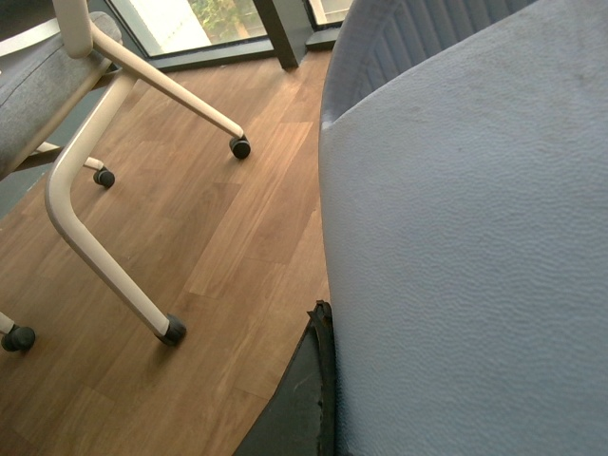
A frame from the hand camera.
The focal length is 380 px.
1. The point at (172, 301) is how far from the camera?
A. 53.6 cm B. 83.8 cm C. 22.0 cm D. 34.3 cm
B.
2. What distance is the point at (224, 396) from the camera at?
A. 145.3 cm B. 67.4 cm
B.
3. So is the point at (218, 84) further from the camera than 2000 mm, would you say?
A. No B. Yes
A.
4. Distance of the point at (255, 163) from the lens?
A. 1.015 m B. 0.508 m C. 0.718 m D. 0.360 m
A.
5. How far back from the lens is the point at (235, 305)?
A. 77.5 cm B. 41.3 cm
A.
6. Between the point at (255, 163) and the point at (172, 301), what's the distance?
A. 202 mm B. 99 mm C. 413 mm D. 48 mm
C.
